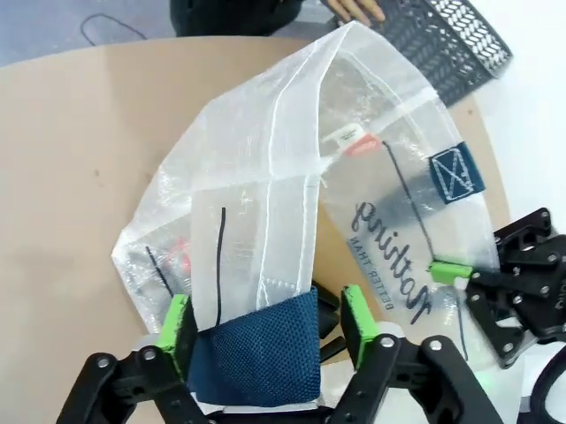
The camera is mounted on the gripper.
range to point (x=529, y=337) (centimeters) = 13.8
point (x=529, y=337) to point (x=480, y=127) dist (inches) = 30.8
